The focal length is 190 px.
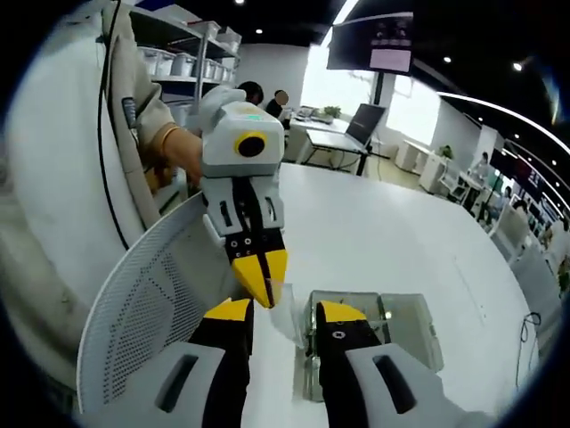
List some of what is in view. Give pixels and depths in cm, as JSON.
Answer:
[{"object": "box", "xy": [401, 331], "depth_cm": 21.6}]

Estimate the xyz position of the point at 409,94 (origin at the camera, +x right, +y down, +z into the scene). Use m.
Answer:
(3.205, -3.193, 3.319)

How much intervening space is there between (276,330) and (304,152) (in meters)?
2.087

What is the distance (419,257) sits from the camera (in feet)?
1.320

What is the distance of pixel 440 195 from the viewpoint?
8.992 ft

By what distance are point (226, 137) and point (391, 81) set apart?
538.6cm

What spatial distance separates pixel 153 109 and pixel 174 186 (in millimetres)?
1680

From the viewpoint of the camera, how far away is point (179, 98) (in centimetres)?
167.4

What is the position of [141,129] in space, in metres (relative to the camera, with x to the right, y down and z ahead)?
(-0.257, -0.157, 0.234)

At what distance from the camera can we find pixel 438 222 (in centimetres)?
57.5

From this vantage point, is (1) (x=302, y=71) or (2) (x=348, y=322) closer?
(2) (x=348, y=322)

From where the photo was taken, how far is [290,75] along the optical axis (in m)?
3.604

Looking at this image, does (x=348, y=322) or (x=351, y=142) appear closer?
(x=348, y=322)

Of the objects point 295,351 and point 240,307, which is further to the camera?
point 295,351

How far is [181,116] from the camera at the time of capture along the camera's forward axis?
1.435 metres

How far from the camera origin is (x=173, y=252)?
0.635 feet

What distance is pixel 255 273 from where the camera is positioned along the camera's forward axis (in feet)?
0.476

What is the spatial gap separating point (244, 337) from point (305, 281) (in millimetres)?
266
